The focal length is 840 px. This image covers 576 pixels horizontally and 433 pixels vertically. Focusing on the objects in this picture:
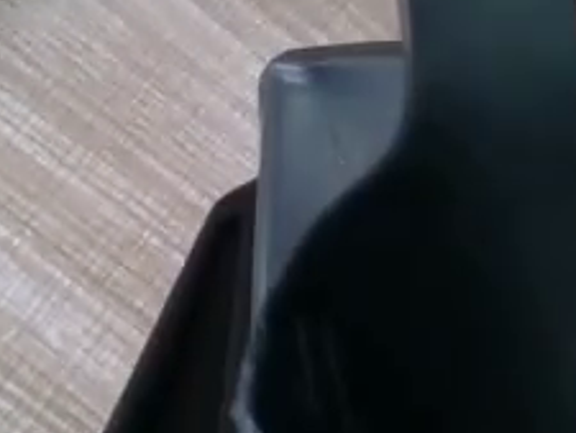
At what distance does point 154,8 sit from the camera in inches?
8.25

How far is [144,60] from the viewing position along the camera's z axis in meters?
0.208

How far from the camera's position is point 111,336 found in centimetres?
20.1

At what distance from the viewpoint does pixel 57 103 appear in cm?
20.4

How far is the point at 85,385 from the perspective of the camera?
199 mm

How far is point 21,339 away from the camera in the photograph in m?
0.198
